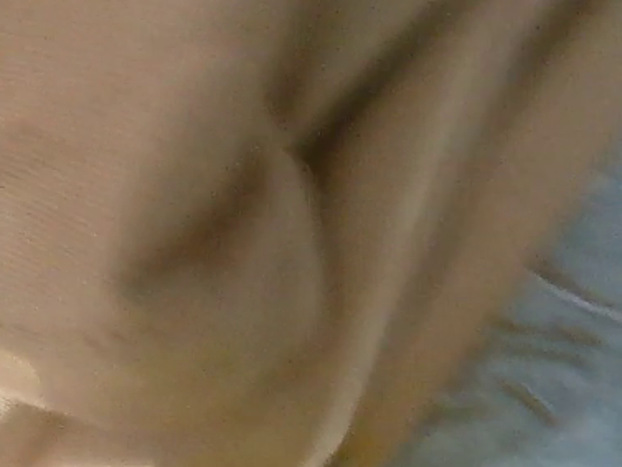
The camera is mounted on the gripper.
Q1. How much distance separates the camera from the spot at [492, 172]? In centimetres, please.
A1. 7.5 cm

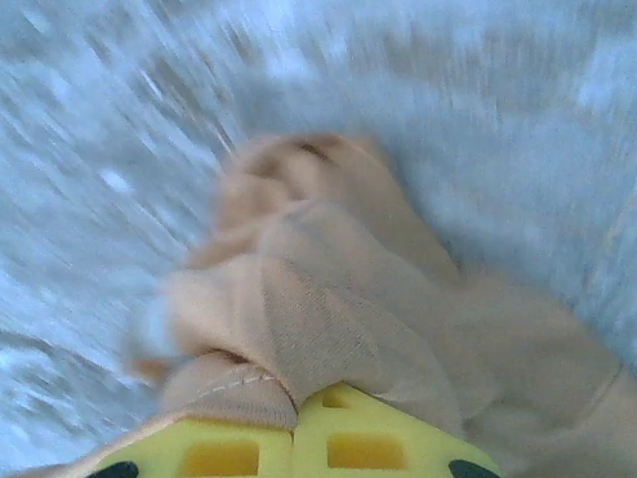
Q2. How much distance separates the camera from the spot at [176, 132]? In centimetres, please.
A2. 33.5 cm

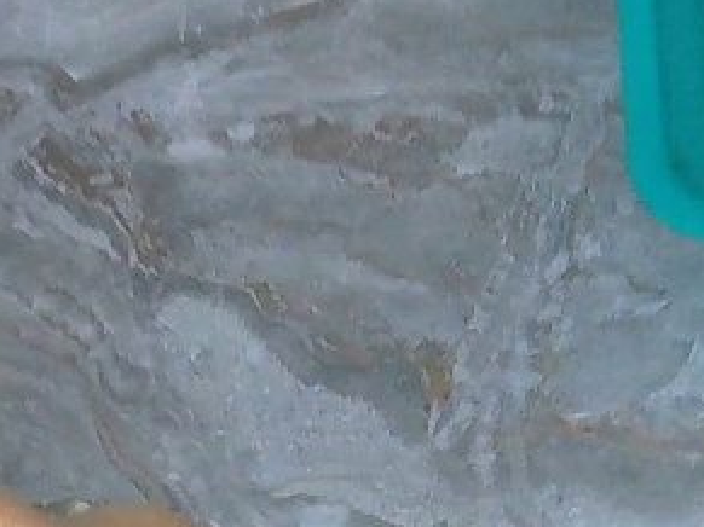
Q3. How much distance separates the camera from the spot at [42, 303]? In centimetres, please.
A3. 54.1 cm

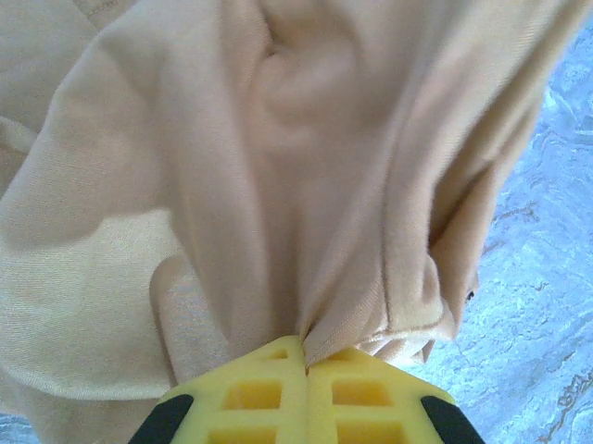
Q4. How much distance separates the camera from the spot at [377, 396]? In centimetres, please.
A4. 7.0 cm

